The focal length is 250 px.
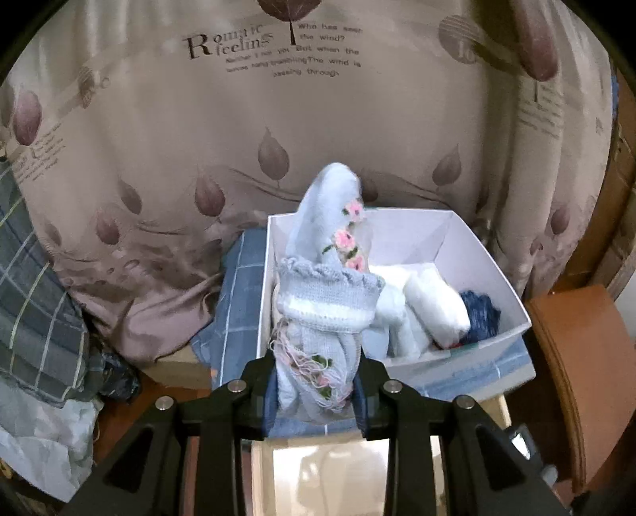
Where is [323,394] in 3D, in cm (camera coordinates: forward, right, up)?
(8.8, 0.4, -4.8)

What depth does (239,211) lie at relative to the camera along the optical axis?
1.552ft

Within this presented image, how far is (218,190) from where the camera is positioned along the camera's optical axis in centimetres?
41.7

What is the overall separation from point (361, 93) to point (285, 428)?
46.4 centimetres

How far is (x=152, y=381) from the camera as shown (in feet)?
2.306

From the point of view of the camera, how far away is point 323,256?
9.4cm

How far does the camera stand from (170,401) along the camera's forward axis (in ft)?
0.217

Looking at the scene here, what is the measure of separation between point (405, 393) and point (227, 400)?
0.061m

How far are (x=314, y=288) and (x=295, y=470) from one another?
387mm

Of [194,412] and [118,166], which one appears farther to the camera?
[118,166]

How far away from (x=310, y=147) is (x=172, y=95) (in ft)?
0.827

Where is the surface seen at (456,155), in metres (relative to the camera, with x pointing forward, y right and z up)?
(0.346, 0.254, 0.210)

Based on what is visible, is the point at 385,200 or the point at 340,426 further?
the point at 385,200

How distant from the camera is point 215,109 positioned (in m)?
0.303

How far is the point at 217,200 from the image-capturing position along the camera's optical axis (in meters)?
0.436

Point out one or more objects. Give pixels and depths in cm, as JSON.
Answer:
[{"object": "white box", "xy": [449, 234], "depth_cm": 37.7}, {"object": "pale wooden drawer", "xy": [338, 472], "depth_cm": 30.2}, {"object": "blue checked cloth", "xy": [234, 305], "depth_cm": 37.0}]

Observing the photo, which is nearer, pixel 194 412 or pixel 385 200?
pixel 194 412

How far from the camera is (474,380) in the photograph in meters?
0.262
